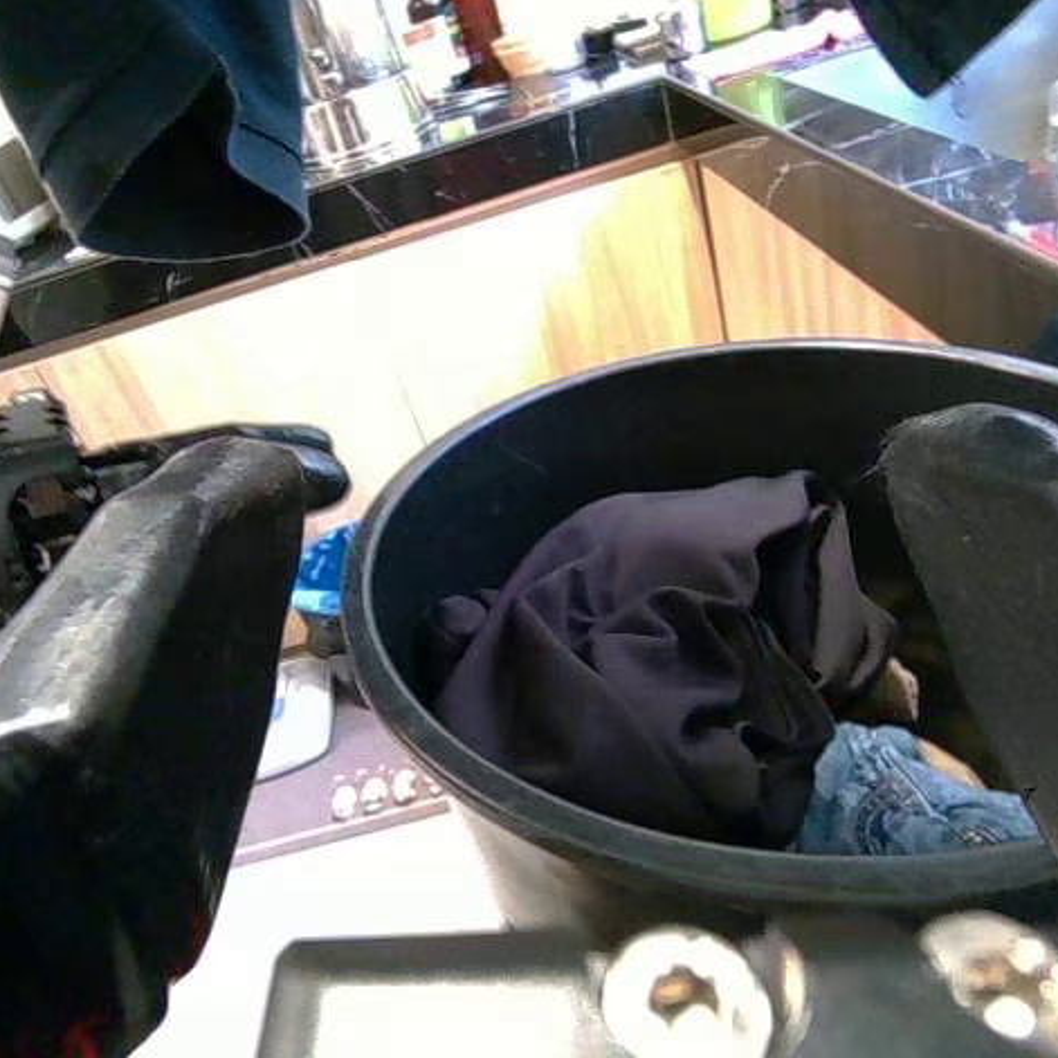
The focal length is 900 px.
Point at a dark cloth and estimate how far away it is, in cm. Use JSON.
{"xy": [661, 670], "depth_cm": 32.7}
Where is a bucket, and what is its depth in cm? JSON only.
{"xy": [481, 475], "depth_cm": 41.7}
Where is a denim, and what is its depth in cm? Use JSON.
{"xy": [881, 800], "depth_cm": 32.9}
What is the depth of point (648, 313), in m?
1.345
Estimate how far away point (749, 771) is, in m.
0.298
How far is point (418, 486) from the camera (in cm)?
38.0
